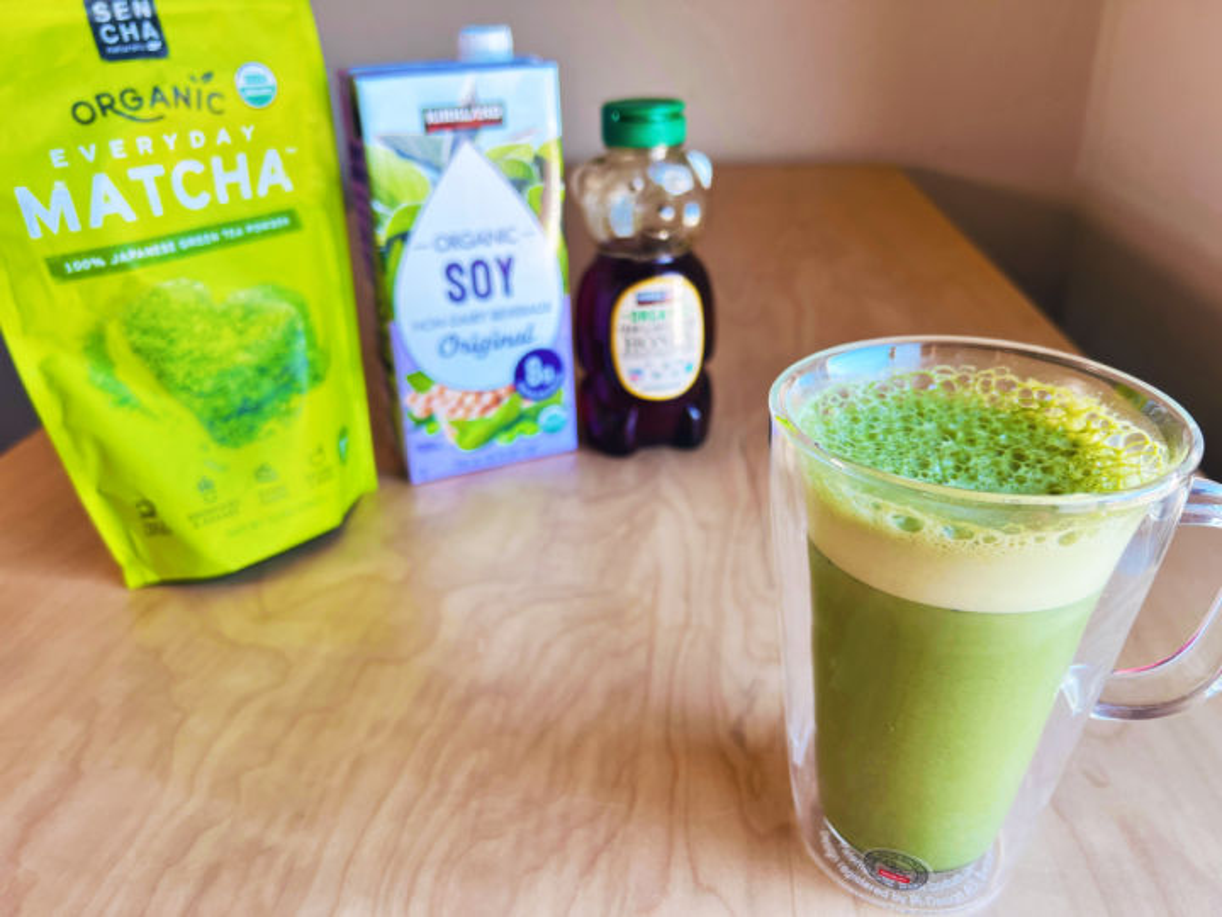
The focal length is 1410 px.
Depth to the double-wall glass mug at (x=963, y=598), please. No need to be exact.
~39 cm.

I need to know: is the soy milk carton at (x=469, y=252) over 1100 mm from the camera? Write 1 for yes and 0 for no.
0

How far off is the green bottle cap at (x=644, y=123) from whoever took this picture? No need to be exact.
~60 cm.

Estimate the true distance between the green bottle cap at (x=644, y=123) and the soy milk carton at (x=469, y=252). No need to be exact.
~9 cm.

